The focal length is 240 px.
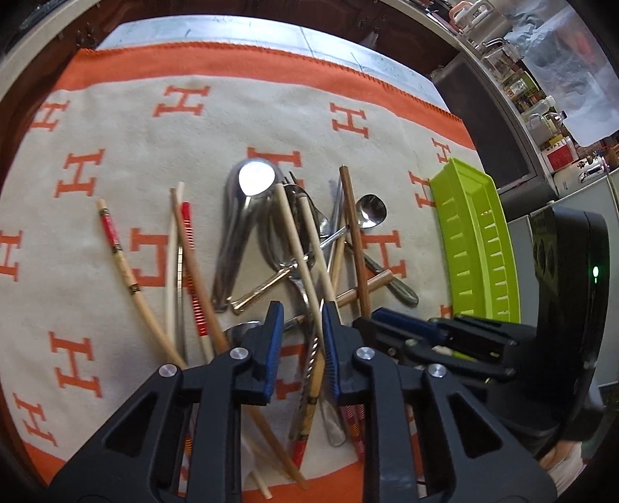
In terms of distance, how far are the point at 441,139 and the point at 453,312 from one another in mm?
259

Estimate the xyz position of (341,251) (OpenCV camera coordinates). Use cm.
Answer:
(2.8, 0.6, 17.3)

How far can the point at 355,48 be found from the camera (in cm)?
31.9

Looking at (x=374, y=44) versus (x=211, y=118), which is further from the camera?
(x=374, y=44)

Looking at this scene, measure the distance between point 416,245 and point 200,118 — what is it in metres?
0.231

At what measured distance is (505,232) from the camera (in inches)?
9.24

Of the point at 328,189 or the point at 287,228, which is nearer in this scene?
the point at 287,228

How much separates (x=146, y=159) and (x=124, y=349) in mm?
138

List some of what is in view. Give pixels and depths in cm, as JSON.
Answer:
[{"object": "big shiny spoon", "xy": [255, 178], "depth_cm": 15.3}, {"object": "beige cloth", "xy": [232, 116], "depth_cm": 18.3}]

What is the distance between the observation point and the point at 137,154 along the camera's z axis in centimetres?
14.5

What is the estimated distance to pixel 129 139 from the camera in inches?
5.68

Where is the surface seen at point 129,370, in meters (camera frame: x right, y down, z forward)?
(-0.113, 0.083, 0.107)

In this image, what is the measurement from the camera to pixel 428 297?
0.204 m

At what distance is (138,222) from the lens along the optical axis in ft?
0.444

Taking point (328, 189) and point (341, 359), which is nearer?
point (341, 359)

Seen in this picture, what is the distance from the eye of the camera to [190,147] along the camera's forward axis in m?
0.162

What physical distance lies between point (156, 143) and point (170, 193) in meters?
0.050

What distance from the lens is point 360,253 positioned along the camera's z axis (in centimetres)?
17.1
